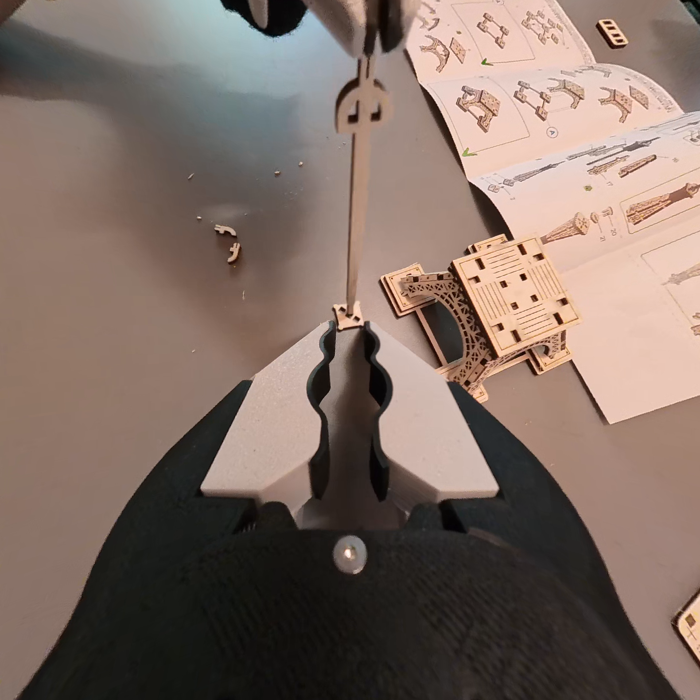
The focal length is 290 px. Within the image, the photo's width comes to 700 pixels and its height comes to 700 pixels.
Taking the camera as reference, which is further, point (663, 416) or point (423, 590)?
point (663, 416)

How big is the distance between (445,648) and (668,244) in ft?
0.756

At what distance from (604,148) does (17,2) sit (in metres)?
0.342

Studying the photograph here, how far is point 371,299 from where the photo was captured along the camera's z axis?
0.163 meters

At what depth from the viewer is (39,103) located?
0.551 feet

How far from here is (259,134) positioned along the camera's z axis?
18.2 cm

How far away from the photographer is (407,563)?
49 mm

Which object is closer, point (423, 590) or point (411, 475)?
point (423, 590)

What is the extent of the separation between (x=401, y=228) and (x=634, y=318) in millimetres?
139

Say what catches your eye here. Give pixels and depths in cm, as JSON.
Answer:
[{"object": "grey desk", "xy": [113, 341], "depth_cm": 14.1}, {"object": "open instruction booklet", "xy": [606, 159], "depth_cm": 17.6}, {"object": "small square plate", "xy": [346, 317], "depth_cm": 15.7}, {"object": "thin wooden spire", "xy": [356, 227], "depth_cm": 9.4}]

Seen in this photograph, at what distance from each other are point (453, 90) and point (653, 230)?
157 millimetres

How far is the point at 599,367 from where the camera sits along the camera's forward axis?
0.535 feet

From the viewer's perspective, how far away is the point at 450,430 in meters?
0.077

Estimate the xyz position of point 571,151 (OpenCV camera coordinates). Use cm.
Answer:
(14.6, -13.1, 19.3)

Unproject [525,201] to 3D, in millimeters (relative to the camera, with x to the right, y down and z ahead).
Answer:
(104, -89, 175)

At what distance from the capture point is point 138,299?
147 millimetres

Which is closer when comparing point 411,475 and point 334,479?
point 411,475

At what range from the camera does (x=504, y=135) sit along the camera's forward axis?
0.650ft
